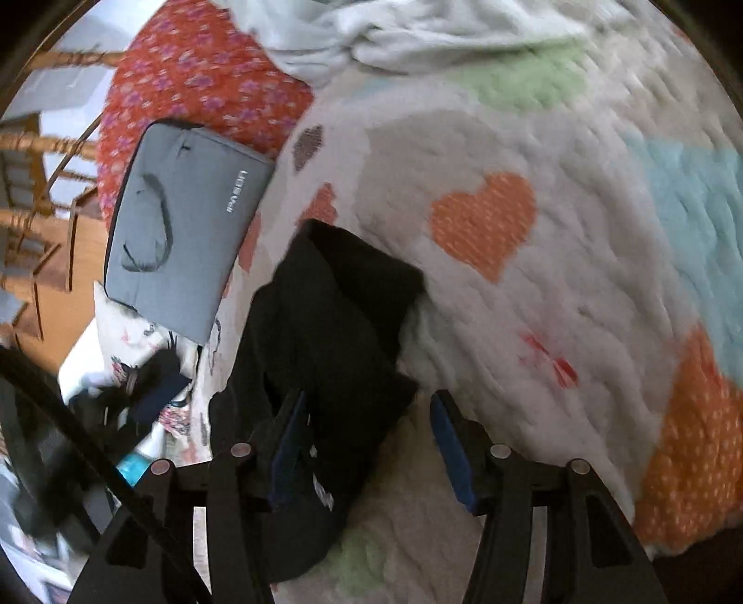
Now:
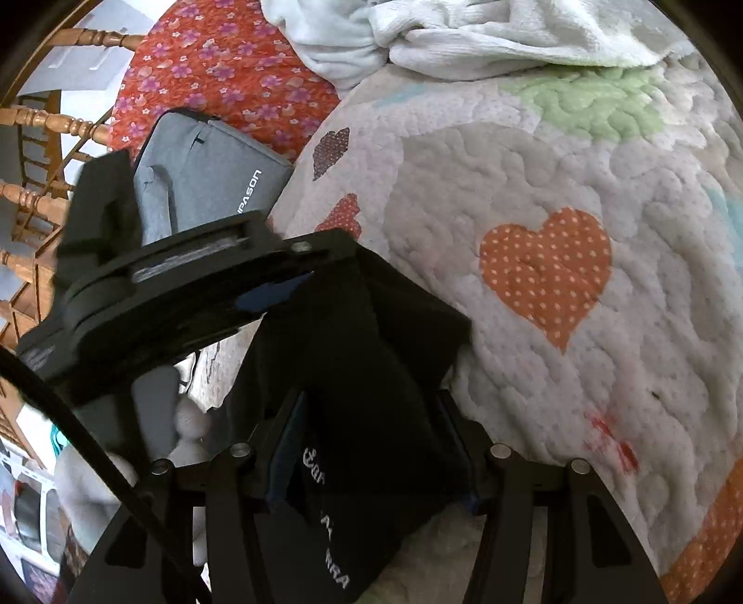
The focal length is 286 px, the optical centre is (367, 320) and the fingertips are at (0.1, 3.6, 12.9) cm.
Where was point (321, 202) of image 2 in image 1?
[302, 194]
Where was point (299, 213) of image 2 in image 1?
[283, 206]
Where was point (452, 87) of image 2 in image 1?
[406, 80]
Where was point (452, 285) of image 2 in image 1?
[409, 247]
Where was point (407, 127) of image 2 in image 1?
[371, 119]
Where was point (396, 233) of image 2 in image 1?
[364, 212]
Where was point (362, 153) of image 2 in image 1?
[334, 146]
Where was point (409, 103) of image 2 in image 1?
[372, 97]
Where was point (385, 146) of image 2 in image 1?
[353, 138]
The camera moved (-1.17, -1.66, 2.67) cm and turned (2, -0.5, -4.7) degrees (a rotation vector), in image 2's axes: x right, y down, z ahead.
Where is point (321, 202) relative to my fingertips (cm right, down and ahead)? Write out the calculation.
In image 1: (302, 194)
Lens distortion: small
With the camera's turn undone = (302, 194) rotated by (-2, 0.5, 4.7) degrees = (316, 201)
Disparity in x = 316 − 321 = -5 px, too small to triangulate
Estimated depth ≈ 25.8 cm
Right of the camera ≈ -4.4 cm
Down from the camera ≈ -11.4 cm
Offset = (right, down, depth) − fingertips = (-4.4, -11.4, 25.8) − (0.1, 3.6, 12.9) = (-4.5, -15.0, 12.9) cm
Between the fingers? no
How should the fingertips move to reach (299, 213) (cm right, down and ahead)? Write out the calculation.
In image 1: (283, 206)
Lens distortion: small
With the camera's turn undone = (283, 206) rotated by (-2, 0.5, 4.7) degrees = (296, 211)
Disparity in x = 296 − 299 = -3 px, too small to triangulate
Estimated depth ≈ 28.6 cm
Right of the camera ≈ -7.3 cm
Down from the camera ≈ -11.4 cm
Offset = (right, down, depth) − fingertips = (-7.3, -11.4, 28.6) − (0.1, 3.6, 12.9) = (-7.4, -15.0, 15.7) cm
Between the fingers? no
